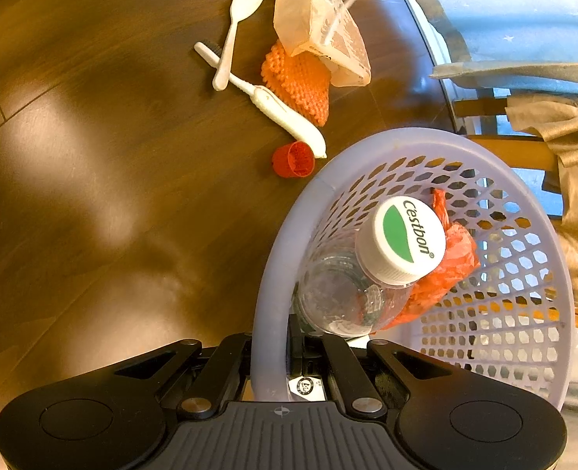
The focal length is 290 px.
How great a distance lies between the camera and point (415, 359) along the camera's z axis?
7.2cm

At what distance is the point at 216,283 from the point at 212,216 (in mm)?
63

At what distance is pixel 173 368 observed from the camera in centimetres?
6.7

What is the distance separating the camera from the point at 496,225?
0.182 m

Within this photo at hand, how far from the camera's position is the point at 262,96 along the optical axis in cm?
26.7

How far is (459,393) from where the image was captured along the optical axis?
52 millimetres

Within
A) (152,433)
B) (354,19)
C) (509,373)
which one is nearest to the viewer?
(152,433)

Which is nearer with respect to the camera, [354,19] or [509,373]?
[509,373]

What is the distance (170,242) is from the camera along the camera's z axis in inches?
9.21

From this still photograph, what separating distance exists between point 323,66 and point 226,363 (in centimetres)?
31.9

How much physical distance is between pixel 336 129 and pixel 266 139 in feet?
0.394

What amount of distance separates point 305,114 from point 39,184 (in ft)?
0.872

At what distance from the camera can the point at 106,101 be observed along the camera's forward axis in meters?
0.185

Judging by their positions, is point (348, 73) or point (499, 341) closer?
point (499, 341)

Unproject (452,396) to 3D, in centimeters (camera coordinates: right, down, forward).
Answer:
(3.8, 3.6, 5.1)

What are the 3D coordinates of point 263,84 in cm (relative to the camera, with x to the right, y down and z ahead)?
(-2.7, -16.0, 27.9)

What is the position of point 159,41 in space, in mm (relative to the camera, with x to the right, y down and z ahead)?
(-118, -182, 206)

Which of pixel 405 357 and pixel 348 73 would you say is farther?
pixel 348 73

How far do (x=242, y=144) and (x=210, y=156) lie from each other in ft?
0.120

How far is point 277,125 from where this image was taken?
30.0 centimetres

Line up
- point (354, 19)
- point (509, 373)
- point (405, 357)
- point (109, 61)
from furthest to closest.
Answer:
1. point (354, 19)
2. point (109, 61)
3. point (509, 373)
4. point (405, 357)

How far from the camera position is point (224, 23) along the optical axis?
9.63 inches

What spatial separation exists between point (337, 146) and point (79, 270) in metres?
0.326
